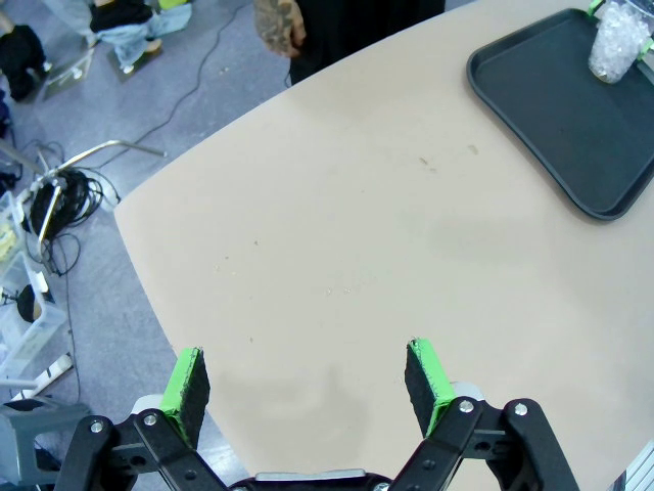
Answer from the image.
d_depth(the point at x=13, y=229, the point at x=213, y=169) = 1.07 meters.
distance camera to the bare table seen at x=337, y=234 = 0.36 meters.
Euclidean distance the point at x=291, y=395 to the bare table seen at x=337, y=234 = 0.16 meters.
the point at x=189, y=95 camera range = 1.60 meters.
farther object (the point at x=84, y=29 | the point at x=291, y=395) = The point at x=84, y=29.
the point at x=13, y=229–the point at x=252, y=97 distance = 1.42 meters.
